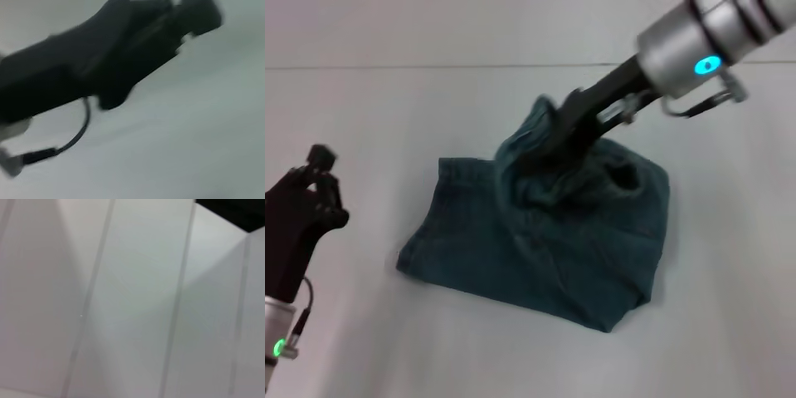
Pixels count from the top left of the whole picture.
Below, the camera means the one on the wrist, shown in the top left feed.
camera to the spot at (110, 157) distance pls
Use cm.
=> That's 47.0 cm.
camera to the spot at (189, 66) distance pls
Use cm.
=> That's 50.5 cm.
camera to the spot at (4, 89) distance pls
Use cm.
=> That's 32.9 cm.
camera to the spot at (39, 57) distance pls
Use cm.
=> That's 33.1 cm.
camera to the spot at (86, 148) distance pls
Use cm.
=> That's 48.6 cm.
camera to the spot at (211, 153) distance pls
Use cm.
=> That's 43.5 cm.
